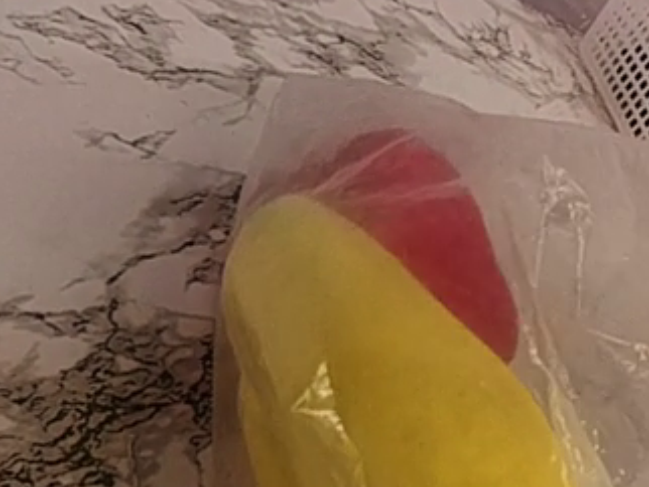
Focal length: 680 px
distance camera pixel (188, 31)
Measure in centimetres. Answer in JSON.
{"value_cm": 27.3}

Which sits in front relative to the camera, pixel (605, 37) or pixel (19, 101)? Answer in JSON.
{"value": "pixel (19, 101)"}

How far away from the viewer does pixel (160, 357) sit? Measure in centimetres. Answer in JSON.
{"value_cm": 19.0}

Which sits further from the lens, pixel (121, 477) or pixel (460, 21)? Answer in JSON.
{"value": "pixel (460, 21)"}

